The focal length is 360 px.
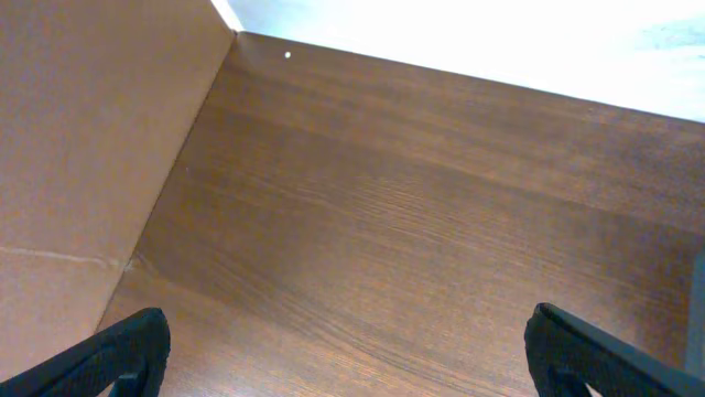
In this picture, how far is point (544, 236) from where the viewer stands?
17.80 inches

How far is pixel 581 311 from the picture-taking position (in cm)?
42.2

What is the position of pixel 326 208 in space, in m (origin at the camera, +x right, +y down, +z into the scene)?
(-0.039, 0.013, 0.511)

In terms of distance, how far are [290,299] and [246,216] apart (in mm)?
139

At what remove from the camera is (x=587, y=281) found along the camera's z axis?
1.411ft

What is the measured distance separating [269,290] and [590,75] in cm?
50.3

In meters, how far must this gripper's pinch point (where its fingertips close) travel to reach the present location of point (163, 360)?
0.05

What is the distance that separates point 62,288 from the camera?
1.484 feet

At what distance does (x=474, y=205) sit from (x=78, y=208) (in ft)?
1.66

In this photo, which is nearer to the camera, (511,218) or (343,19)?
(511,218)

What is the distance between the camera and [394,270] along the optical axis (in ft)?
1.55

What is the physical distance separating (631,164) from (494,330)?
0.917 feet

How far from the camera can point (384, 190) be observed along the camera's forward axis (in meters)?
0.50

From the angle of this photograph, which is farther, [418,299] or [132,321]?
[418,299]

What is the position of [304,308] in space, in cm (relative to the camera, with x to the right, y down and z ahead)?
(-6.6, 14.5, 47.7)

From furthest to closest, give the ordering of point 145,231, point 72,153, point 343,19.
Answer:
1. point 145,231
2. point 343,19
3. point 72,153

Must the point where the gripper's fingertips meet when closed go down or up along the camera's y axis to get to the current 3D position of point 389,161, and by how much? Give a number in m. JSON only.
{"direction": "up", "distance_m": 0.088}

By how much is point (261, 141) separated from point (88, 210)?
0.24 metres

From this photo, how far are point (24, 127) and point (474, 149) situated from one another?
522mm

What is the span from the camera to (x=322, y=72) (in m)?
0.58

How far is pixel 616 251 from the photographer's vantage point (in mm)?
434

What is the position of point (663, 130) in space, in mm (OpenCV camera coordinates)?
(405, -90, 463)

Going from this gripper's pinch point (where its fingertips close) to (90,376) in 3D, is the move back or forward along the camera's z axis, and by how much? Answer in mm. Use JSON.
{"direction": "back", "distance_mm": 25}

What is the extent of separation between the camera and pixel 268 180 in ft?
1.77

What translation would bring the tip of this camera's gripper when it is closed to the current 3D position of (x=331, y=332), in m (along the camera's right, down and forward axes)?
(-0.029, 0.138, 0.368)

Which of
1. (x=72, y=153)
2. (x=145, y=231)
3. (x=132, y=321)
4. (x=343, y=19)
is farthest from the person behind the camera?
(x=145, y=231)

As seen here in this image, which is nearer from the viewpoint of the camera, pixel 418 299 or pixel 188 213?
pixel 418 299
